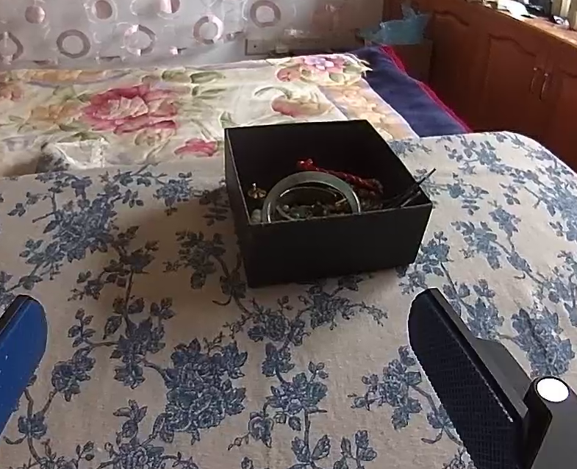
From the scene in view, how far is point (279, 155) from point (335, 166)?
0.171 ft

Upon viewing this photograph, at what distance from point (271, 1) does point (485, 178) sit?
187.9 cm

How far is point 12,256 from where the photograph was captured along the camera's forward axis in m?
0.303

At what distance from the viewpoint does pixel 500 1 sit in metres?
1.487

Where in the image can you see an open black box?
(333, 251)

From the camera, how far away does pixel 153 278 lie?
30.6 centimetres

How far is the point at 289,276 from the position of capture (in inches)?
12.06

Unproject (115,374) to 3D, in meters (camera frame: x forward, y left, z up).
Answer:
(0.243, 0.098, -0.085)

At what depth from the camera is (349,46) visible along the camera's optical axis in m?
2.139

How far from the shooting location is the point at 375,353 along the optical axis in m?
0.272

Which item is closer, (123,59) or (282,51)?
(123,59)

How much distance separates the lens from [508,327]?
0.288 meters

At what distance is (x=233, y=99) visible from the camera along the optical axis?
1202 mm

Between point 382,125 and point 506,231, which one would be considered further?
point 382,125

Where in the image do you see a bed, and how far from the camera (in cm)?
(303, 442), 22.4 cm

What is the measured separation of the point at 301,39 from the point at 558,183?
75.07 inches

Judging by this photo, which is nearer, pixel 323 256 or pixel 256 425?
pixel 256 425

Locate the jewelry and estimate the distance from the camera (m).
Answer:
(314,195), 0.344 m

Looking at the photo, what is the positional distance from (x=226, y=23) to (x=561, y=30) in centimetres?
150.7

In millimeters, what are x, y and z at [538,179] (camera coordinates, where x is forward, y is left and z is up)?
(436, -273, 49)
